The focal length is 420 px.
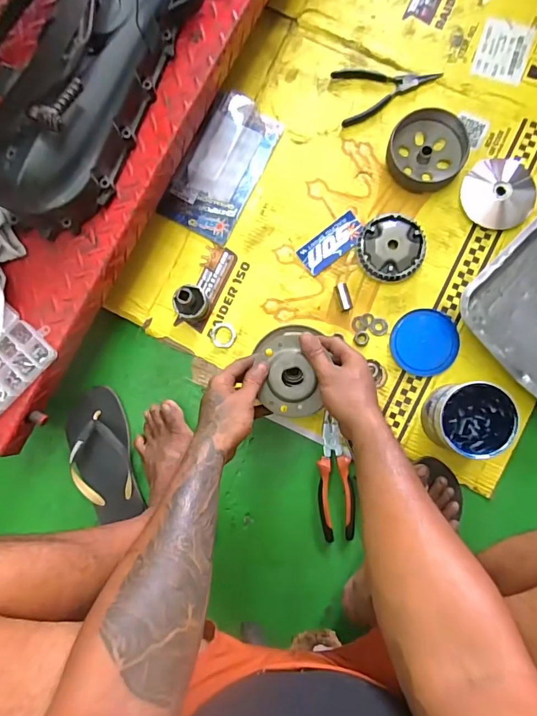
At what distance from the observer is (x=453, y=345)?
0.659 meters

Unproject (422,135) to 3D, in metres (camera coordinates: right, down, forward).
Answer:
(0.249, -0.357, 0.708)

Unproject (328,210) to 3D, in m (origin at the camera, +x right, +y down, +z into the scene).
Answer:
(0.098, -0.238, 0.705)

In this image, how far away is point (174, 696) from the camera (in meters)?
0.308

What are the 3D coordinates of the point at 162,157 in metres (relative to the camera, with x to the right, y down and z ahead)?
(-0.143, -0.270, 0.591)

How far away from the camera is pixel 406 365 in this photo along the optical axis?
26.20 inches

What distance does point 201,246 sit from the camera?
70.8 cm

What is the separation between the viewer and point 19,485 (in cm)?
70.8

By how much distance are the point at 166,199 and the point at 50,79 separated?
233mm

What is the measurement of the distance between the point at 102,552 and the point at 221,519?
0.823 feet

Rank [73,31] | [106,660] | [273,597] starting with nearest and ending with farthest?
[106,660] → [73,31] → [273,597]

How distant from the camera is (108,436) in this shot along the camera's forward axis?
652 millimetres

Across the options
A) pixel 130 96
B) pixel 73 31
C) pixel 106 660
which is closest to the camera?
pixel 106 660

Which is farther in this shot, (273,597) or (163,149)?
(273,597)

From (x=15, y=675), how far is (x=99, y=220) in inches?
19.90

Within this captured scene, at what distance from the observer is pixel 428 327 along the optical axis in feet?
2.185

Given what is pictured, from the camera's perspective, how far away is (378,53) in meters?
0.740

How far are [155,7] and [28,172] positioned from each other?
266 mm

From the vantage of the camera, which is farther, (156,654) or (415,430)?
(415,430)

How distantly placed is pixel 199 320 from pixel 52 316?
215mm

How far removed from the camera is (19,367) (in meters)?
0.556

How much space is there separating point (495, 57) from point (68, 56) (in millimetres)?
662

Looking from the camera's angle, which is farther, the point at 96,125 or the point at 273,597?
the point at 273,597
